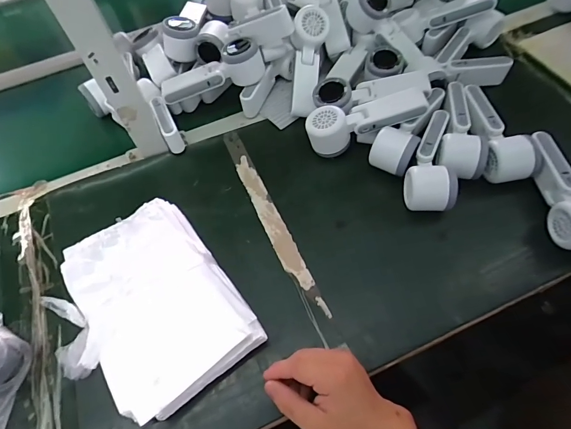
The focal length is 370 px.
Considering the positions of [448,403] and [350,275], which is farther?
[448,403]

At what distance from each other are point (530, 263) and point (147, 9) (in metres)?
1.052

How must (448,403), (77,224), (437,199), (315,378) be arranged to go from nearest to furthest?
(315,378) → (437,199) → (77,224) → (448,403)

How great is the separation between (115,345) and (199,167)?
0.906 feet

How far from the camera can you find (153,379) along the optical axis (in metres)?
0.362

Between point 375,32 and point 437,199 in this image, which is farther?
point 375,32

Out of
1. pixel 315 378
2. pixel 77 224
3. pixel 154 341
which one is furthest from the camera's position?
pixel 77 224

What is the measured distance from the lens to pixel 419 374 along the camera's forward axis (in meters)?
1.083

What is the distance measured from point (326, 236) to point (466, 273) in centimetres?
17.9

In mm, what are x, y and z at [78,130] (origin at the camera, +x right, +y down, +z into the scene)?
(-1015, -413, 1800)

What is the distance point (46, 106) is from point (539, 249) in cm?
201.8

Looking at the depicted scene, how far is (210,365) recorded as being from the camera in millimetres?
371

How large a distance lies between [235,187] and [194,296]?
180mm

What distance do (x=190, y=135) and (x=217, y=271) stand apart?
0.262 meters

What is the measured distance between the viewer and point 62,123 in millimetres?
1775

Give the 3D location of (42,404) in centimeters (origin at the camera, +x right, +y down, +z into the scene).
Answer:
(-26.2, 20.5, 39.6)

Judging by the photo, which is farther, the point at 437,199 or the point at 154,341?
the point at 437,199

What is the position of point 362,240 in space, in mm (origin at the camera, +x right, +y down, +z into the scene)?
(100, 34, 477)

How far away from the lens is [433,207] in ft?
1.505

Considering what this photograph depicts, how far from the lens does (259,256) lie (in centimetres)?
47.4

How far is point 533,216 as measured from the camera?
0.471 meters

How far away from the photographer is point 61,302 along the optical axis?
1.283ft

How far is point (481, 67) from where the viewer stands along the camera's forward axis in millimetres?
551
